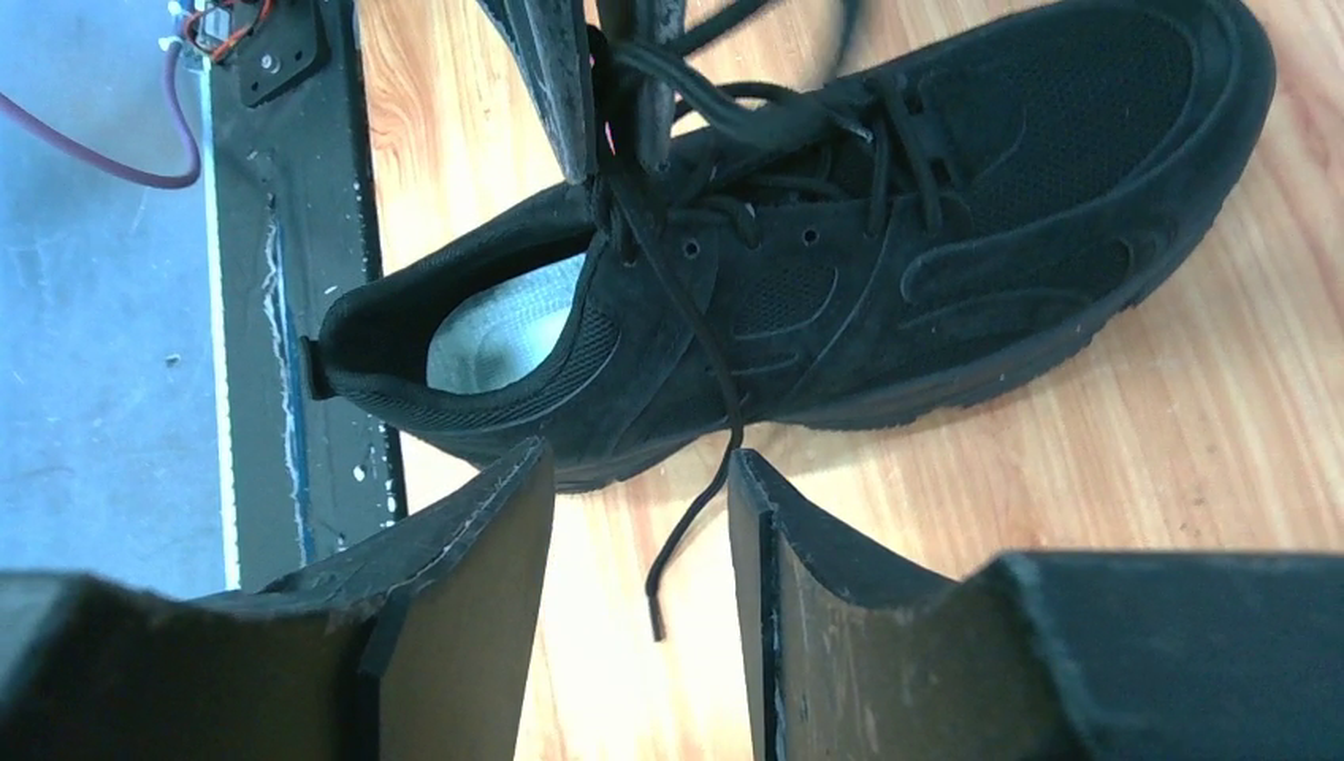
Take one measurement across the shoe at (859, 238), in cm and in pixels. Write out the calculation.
Physical span ≈ 25.8 cm
Opposite edges: (311, 360), (1249, 153)
Apparent span = √((1249 - 311)² + (360 - 153)²) = 961 px
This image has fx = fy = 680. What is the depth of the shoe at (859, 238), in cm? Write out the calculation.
Distance = focal length · physical span / apparent span = 680 · 25.8 / 961 = 18.3 cm
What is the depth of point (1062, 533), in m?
0.212
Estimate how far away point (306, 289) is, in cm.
38.2
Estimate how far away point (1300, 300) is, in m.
0.194
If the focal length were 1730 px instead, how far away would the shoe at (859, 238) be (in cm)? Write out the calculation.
Distance = focal length · physical span / apparent span = 1730 · 25.8 / 961 = 46.4 cm
